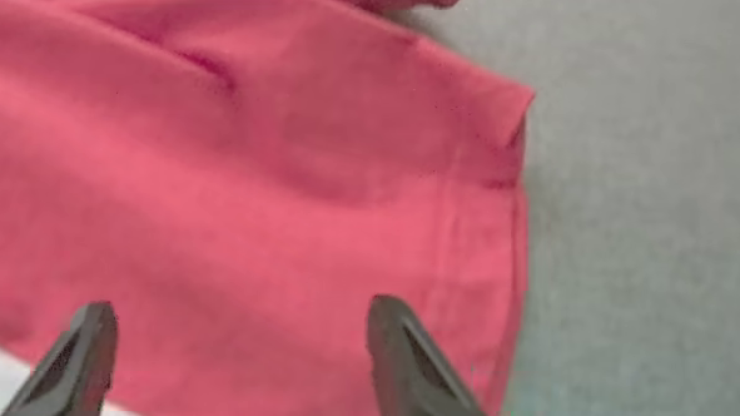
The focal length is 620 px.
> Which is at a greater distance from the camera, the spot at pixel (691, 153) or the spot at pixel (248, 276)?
the spot at pixel (691, 153)
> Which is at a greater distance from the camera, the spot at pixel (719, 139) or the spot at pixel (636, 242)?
the spot at pixel (719, 139)
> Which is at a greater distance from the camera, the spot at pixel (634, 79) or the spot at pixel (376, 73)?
the spot at pixel (634, 79)
